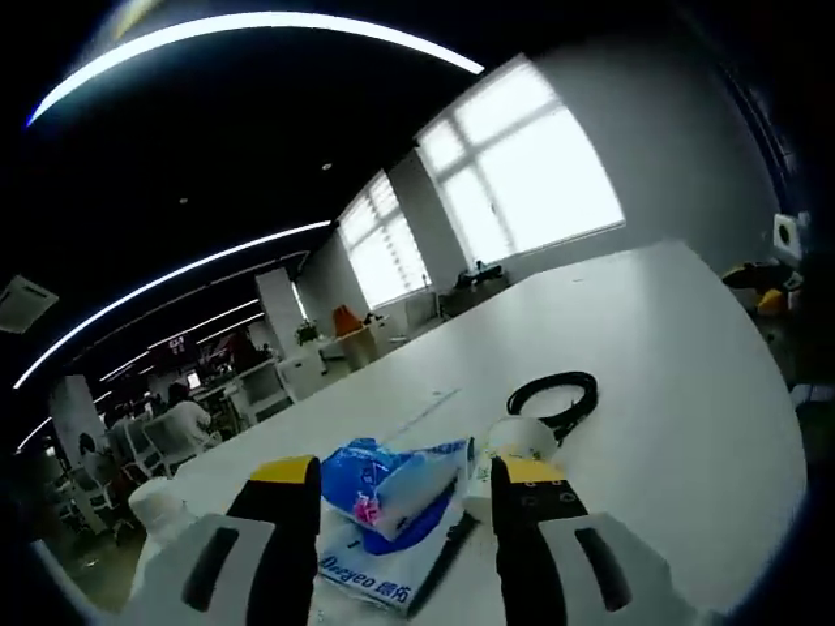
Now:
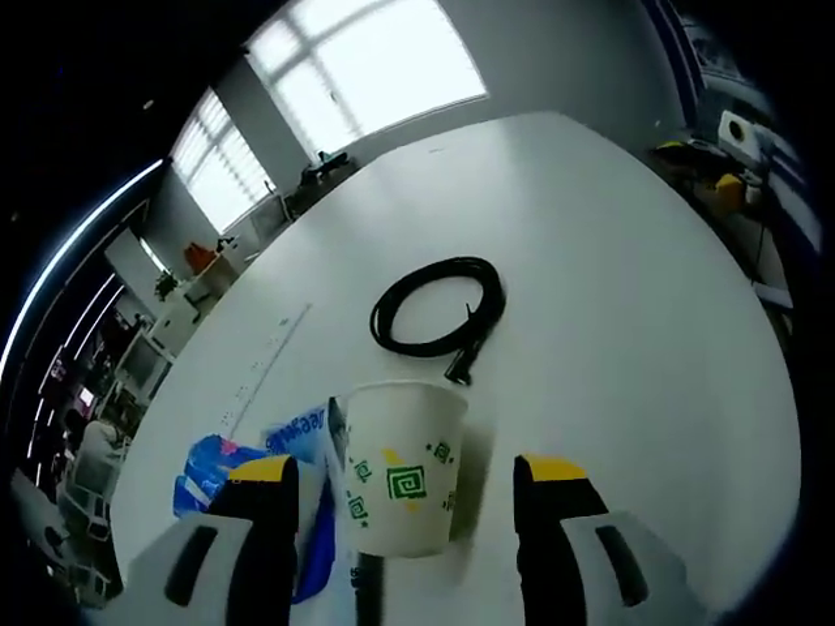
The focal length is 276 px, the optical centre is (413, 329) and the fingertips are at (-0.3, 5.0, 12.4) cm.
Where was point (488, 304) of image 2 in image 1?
[586, 401]
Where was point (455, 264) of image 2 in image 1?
[574, 376]
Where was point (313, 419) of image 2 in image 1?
[456, 446]
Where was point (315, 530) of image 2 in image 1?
[433, 503]
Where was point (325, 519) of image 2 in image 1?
[443, 499]
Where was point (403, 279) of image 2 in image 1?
[535, 381]
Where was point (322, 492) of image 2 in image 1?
[448, 485]
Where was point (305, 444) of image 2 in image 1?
[444, 457]
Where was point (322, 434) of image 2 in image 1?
[460, 454]
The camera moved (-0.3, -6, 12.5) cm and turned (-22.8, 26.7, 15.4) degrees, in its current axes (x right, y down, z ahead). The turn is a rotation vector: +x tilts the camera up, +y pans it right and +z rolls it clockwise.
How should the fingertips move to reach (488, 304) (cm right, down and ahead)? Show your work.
Same point in image 1: (586, 401)
Lens distortion: too large to triangulate
Estimated depth ≈ 22.8 cm
Right of the camera ≈ 6.4 cm
Down from the camera ≈ -2.2 cm
From the fingertips = (right, down, depth) - fingertips = (6.4, -2.2, 22.8) - (-0.3, 5.0, 12.4) = (6.7, -7.2, 10.4) cm
Between the fingers? no
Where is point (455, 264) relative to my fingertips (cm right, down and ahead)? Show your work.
Same point in image 1: (574, 376)
Lens distortion: too large to triangulate
Estimated depth ≈ 29.0 cm
Right of the camera ≈ 4.6 cm
Down from the camera ≈ -7.1 cm
From the fingertips = (right, down, depth) - fingertips = (4.6, -7.1, 29.0) - (-0.3, 5.0, 12.4) = (4.9, -12.1, 16.6) cm
Between the fingers? no
